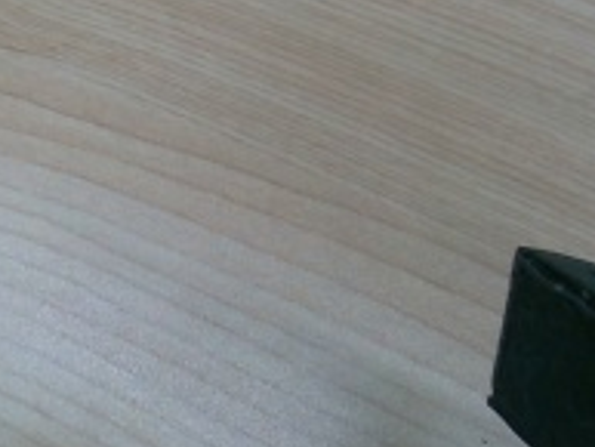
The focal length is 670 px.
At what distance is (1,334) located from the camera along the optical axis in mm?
130

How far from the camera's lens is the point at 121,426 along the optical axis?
0.125 meters

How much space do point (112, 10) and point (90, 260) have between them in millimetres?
73

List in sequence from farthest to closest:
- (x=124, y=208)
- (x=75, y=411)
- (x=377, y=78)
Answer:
(x=377, y=78)
(x=124, y=208)
(x=75, y=411)

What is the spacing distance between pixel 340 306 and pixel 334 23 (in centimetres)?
7.7

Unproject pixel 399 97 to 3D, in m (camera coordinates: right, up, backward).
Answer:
(0.023, 0.030, -0.168)

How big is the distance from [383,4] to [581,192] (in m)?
0.067

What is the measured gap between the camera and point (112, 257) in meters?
0.141

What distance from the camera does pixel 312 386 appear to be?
13.4 cm

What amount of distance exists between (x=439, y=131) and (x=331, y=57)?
32 mm

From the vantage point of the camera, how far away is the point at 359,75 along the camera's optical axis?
0.170m

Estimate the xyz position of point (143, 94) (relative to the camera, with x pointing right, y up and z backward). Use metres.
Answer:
(-0.038, 0.032, -0.161)

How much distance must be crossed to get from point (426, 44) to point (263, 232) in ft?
0.220

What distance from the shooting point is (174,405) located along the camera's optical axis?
129 millimetres

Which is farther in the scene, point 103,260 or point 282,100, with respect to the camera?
point 282,100

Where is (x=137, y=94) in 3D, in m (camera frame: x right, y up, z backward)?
(-0.039, 0.032, -0.161)

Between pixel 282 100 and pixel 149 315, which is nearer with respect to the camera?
pixel 149 315

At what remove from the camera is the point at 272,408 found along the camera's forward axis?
131mm

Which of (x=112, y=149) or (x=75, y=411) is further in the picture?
(x=112, y=149)

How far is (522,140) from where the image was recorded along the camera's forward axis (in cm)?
16.6

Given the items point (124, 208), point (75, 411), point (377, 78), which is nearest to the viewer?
point (75, 411)

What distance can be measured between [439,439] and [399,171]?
2.31 inches

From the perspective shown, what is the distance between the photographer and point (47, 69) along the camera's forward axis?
6.39 inches
